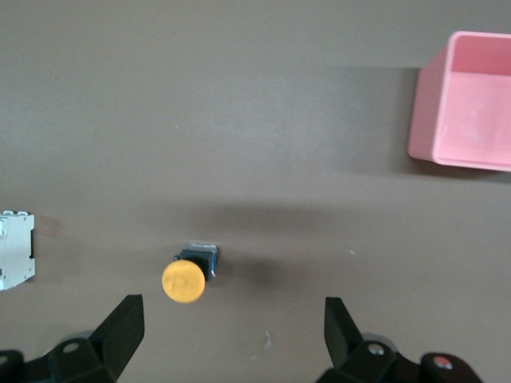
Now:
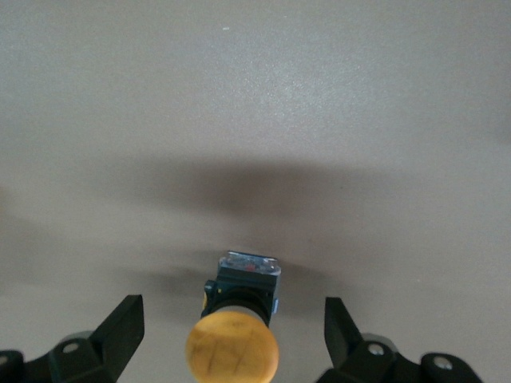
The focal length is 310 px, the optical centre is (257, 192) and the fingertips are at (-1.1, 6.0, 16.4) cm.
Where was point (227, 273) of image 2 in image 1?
[186, 251]
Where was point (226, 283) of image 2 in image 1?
[185, 256]
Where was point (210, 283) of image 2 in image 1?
[176, 256]
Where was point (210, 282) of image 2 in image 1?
[176, 256]
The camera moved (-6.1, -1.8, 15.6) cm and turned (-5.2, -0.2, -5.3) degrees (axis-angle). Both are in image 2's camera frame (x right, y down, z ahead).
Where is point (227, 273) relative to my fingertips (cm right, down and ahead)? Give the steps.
In image 1: (186, 251)
Lens distortion: small
Corrected for the turn = (186, 251) rotated by (5.2, 0.2, 5.3) degrees = (184, 216)
Parallax in y = 216 - 273 = -57 px
Pixels from centre = 216 - 192 = 24 px
Depth = (focal length * move down - pixels from centre * move ahead) / parallax = (310 * (-1.8) - 24 * 15.6) / (-57) = (-558 - 374.4) / (-57) = -932.4 / (-57) = 16.4 cm
Right of the camera = (x - centre x) * depth / focal length = (227 - 257) * 16.4 / 310 = -1.6 cm
Down from the camera = (y - centre y) * depth / focal length = (273 - 192) * 16.4 / 310 = 4.3 cm
From the fingertips = (right, down, depth) - fingertips = (-1.6, 4.3, 16.4) - (-1.1, 6.0, 16.4) = (-0.5, -1.7, 0.0) cm
Would the fingertips close on that exact spot? maybe
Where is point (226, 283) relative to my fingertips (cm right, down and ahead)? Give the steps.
In image 1: (185, 256)
Lens distortion: small
Corrected for the turn = (185, 256) rotated by (5.2, 0.2, 5.3) degrees = (183, 220)
Parallax in y = 220 - 283 = -63 px
Pixels from centre = 220 - 192 = 28 px
Depth = (focal length * move down - pixels from centre * move ahead) / parallax = (310 * (-1.8) - 28 * 15.6) / (-63) = (-558 - 436.8) / (-63) = -994.8 / (-63) = 15.8 cm
Right of the camera = (x - centre x) * depth / focal length = (226 - 257) * 15.8 / 310 = -1.6 cm
Down from the camera = (y - centre y) * depth / focal length = (283 - 192) * 15.8 / 310 = 4.6 cm
From the fingertips = (right, down, depth) - fingertips = (-1.6, 4.6, 15.8) - (-1.1, 6.0, 16.4) = (-0.5, -1.4, -0.6) cm
Would the fingertips close on that exact spot? maybe
